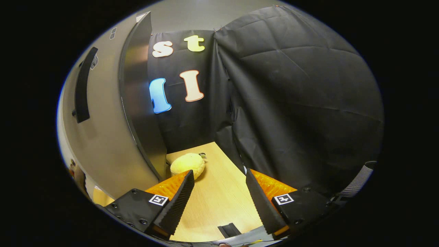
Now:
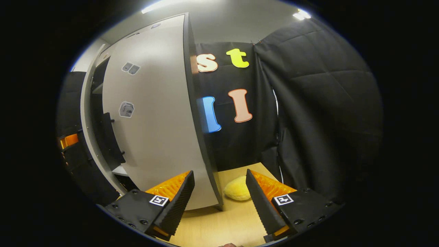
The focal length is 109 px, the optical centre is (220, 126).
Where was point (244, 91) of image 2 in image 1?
[196, 72]
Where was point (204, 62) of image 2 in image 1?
[160, 48]
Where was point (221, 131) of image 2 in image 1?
[171, 110]
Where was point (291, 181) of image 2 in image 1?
[250, 162]
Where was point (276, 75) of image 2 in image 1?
[230, 57]
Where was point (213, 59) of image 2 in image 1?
[170, 45]
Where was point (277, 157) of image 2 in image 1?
[232, 136]
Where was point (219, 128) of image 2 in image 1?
[169, 107]
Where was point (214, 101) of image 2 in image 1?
[165, 82]
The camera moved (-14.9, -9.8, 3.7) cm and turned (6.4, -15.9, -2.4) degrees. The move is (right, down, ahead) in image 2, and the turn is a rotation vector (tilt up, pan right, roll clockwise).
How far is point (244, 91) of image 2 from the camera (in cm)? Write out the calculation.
Match in image 1: (196, 72)
Lens distortion: too large to triangulate
Depth ≈ 86.7 cm
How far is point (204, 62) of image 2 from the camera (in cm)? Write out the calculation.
Match in image 1: (160, 48)
Lens distortion: too large to triangulate
Depth ≈ 75.2 cm
